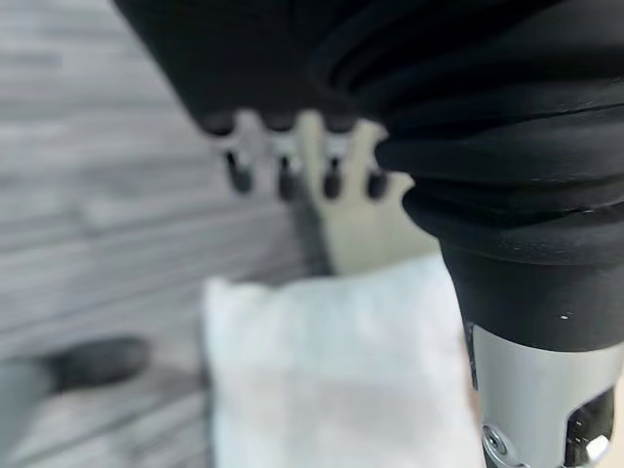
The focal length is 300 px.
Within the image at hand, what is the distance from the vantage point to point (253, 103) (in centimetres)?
9.4

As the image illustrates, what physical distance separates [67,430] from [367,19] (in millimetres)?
659

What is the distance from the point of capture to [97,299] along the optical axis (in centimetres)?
52.5

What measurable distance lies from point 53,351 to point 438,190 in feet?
2.077

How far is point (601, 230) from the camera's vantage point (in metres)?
0.062

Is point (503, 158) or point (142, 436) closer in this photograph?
point (503, 158)

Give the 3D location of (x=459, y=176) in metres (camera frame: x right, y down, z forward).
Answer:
(0.030, -0.016, 0.066)

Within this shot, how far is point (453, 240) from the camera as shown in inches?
3.12

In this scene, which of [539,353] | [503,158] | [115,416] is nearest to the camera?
[503,158]

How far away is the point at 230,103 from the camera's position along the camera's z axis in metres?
0.095

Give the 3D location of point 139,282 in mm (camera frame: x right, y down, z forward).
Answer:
(-324, 56, 554)

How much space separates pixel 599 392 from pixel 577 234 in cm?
8.1

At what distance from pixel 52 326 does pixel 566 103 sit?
2.172 feet

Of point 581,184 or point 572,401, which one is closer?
point 581,184

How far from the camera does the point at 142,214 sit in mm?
584

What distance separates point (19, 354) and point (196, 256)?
0.297 m

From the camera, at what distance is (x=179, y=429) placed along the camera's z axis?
52.5 centimetres

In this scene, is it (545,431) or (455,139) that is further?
(545,431)

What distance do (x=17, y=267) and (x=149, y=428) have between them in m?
0.340

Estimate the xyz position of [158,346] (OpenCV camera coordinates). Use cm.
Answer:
(-28.3, 16.8, 54.1)

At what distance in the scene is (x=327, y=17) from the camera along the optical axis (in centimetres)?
6.3

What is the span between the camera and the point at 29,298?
0.490 m

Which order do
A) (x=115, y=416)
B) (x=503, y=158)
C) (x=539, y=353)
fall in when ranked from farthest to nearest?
(x=115, y=416) → (x=539, y=353) → (x=503, y=158)
